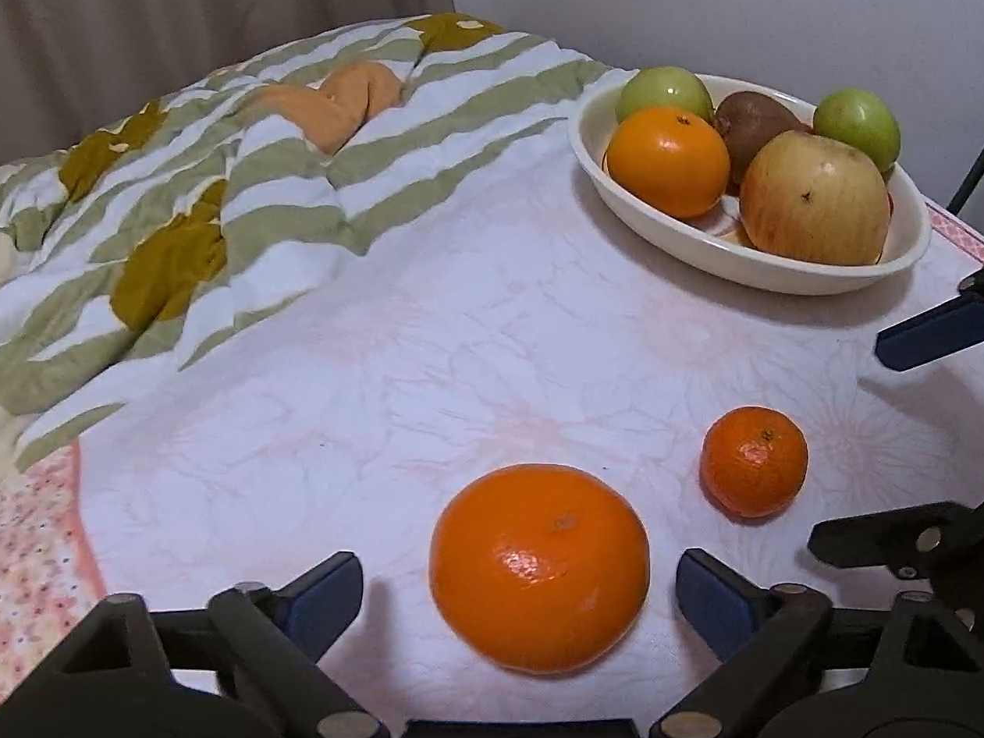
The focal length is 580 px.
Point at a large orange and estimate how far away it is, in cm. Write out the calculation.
Location: (539, 558)
Edge pixels: (430, 568), (648, 568)
Apparent size = 648 − 430 = 218 px
True size ≈ 5.6 cm
Distance = focal length × true size ÷ apparent size = 580 × 5.6 ÷ 218 = 14.9 cm
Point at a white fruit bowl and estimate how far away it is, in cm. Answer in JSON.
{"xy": [708, 244], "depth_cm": 21.4}
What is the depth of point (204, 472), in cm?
19.6
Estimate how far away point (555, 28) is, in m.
0.97
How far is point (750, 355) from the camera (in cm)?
22.6
